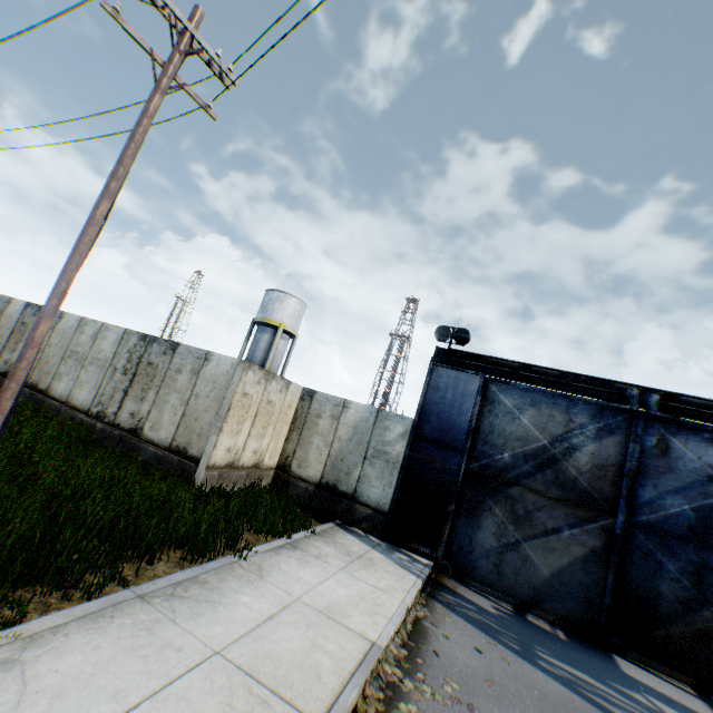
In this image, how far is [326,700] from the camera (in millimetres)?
3801

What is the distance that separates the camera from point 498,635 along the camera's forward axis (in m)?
7.09

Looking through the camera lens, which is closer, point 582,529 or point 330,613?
point 330,613

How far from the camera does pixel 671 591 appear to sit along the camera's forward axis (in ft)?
26.5

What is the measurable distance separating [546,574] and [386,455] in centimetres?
499

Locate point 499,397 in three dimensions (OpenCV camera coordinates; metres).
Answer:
(4.22, 1.20, 10.51)

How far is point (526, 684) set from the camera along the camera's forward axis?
18.6 feet

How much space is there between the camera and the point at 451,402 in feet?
35.5

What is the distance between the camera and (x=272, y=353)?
31484mm

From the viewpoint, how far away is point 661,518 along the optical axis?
28.0 feet

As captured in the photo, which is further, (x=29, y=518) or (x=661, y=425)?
(x=661, y=425)

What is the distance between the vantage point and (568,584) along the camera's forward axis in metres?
8.73

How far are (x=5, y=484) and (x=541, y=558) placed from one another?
11.3m

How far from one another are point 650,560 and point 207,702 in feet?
32.2

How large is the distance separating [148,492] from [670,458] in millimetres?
12236

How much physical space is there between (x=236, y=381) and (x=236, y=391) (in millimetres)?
272

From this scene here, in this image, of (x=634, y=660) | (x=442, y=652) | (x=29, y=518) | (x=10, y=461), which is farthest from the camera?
(x=634, y=660)

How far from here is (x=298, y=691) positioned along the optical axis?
3797 millimetres

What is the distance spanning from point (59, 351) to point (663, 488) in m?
18.7

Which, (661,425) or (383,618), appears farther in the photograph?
(661,425)

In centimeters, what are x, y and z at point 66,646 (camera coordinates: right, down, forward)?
(-280, 280, 343)

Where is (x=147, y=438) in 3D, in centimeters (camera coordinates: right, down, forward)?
(-593, 232, 1012)

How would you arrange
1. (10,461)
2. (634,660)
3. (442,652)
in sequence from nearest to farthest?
1. (442,652)
2. (10,461)
3. (634,660)
